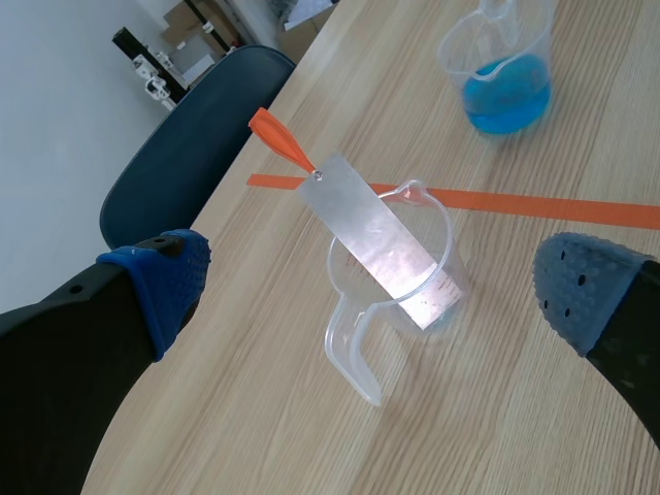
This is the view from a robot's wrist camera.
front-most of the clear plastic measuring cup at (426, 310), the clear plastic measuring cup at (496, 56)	The clear plastic measuring cup at (426, 310)
